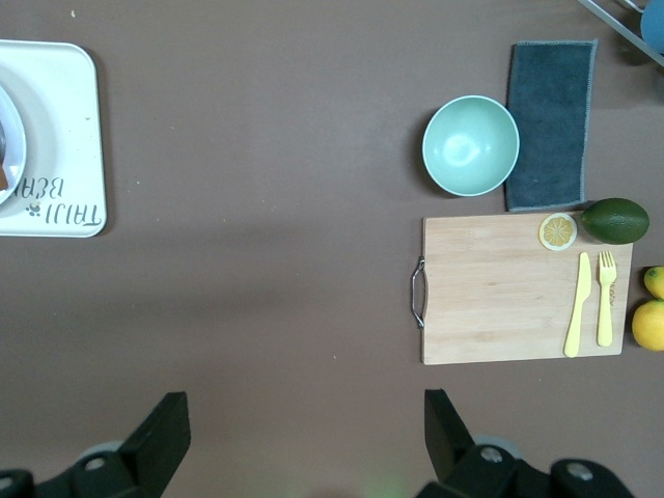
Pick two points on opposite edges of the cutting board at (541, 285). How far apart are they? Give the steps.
Actual span: about 32.4 cm
Edges: (426, 291), (628, 281)
Apparent span = sqrt((628 - 426)^2 + (291 - 281)^2) = 202 px
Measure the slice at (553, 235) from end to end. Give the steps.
Actual span: about 5.8 cm
Edges: (543, 246), (571, 218)
Apparent span = sqrt((571 - 543)^2 + (246 - 218)^2) = 40 px
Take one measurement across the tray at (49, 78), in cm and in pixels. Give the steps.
Actual span: about 26.5 cm
Edges: (53, 43), (53, 236)
Apparent span = 236 - 43 = 193 px
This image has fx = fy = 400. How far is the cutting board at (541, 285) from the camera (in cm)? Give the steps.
Depth = focal length * actual span / apparent span = 400 * 32.4 / 202 = 64.2 cm
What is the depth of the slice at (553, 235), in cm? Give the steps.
Depth = focal length * actual span / apparent span = 400 * 5.8 / 40 = 58.0 cm
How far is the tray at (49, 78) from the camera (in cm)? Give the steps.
Depth = focal length * actual span / apparent span = 400 * 26.5 / 193 = 54.9 cm
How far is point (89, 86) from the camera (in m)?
0.55
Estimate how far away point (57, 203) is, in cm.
57.5
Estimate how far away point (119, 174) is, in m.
0.58
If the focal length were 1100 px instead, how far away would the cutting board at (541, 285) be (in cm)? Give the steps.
Depth = focal length * actual span / apparent span = 1100 * 32.4 / 202 = 176.4 cm
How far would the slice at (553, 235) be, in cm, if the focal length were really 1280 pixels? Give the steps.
Depth = focal length * actual span / apparent span = 1280 * 5.8 / 40 = 185.6 cm
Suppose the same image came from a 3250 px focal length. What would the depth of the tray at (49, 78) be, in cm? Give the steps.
Depth = focal length * actual span / apparent span = 3250 * 26.5 / 193 = 446.2 cm
